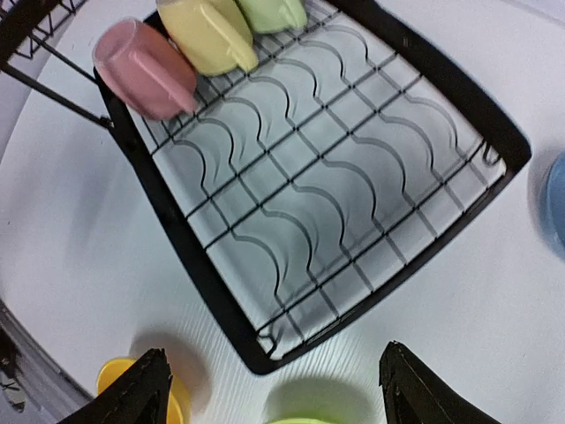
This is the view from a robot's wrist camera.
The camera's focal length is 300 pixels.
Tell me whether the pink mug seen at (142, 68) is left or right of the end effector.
Left, as far as I can tell.
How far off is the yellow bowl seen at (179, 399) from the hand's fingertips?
Around 20.7cm to the yellow bowl seen at (179, 399).
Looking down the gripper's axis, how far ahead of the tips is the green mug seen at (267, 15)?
About 28.3cm, forward only.
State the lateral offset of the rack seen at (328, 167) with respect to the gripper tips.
5.1cm to the right to line up with the rack seen at (328, 167).
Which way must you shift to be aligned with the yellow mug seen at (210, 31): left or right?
Going by the photo, left.
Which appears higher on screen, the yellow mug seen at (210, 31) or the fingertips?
The yellow mug seen at (210, 31) is higher in the image.
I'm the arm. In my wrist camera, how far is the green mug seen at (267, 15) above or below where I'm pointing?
Move 15.3cm up.
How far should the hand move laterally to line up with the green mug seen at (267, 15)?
Around 0.5cm to the left.
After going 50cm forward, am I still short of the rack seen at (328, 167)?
no
